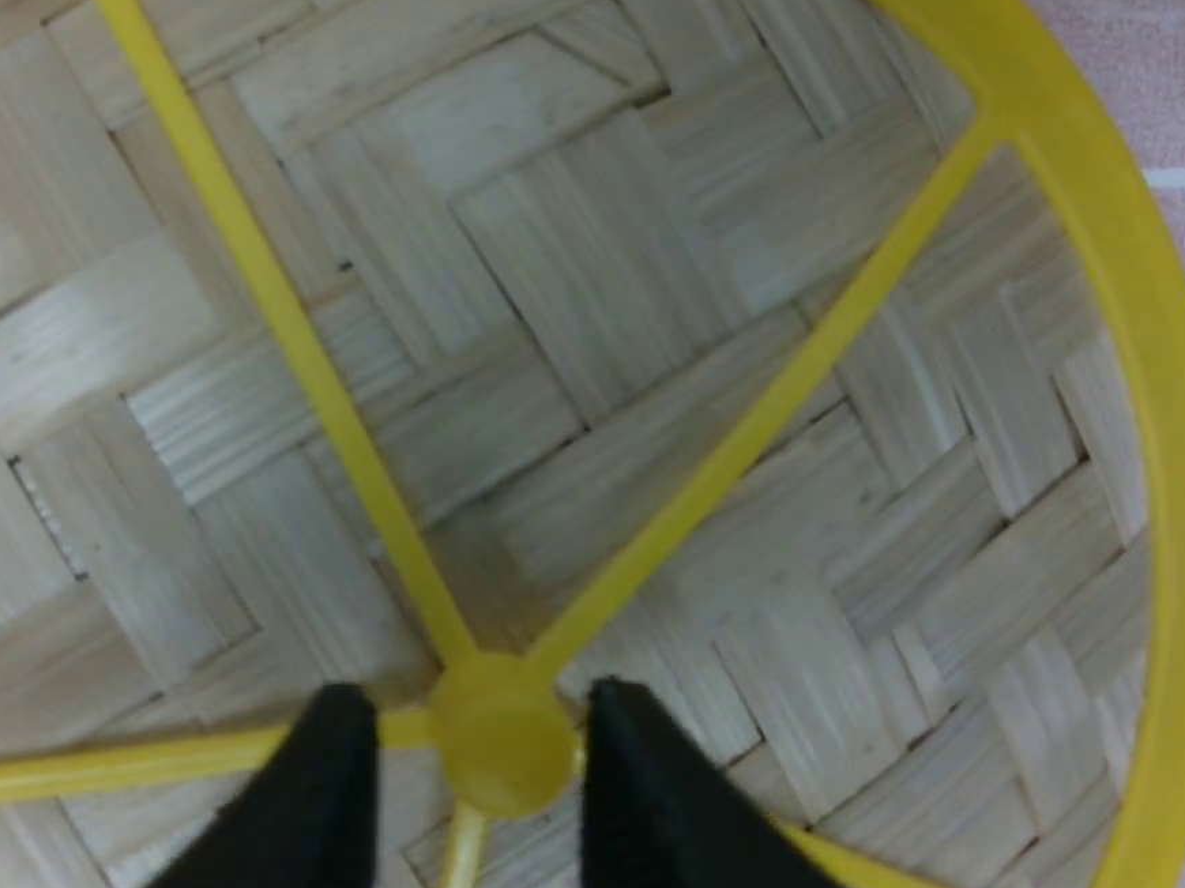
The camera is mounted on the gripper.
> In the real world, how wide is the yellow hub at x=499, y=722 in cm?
About 1.3 centimetres
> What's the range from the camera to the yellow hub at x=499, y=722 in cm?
About 12.5 centimetres
